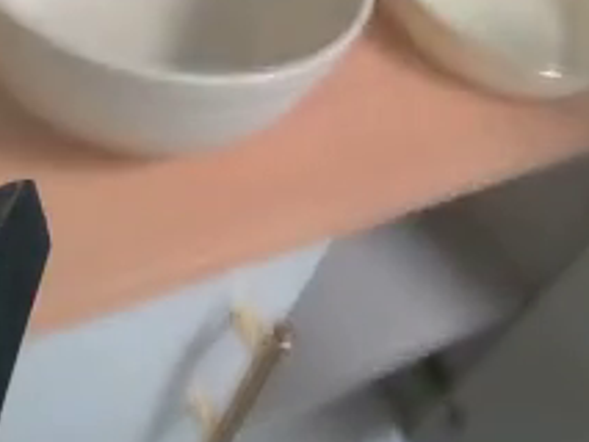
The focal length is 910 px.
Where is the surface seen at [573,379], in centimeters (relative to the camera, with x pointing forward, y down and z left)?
(87.5, 15.6, -27.5)

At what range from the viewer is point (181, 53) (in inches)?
14.45

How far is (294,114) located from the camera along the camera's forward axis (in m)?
0.362

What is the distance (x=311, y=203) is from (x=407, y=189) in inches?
1.80

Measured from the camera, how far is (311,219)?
1.103 feet

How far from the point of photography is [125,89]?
0.267 meters

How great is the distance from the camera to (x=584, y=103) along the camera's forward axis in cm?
43.6

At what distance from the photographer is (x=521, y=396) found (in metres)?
0.931

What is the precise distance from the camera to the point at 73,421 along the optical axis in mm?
412

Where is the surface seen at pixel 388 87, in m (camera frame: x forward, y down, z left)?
(0.389, -0.057, -0.041)

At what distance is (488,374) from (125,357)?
64.6 cm

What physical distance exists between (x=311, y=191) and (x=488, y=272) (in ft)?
1.630

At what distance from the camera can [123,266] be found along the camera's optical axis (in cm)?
29.5

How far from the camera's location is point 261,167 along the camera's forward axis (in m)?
0.341

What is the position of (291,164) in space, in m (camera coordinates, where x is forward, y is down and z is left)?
(0.347, -0.021, 0.001)
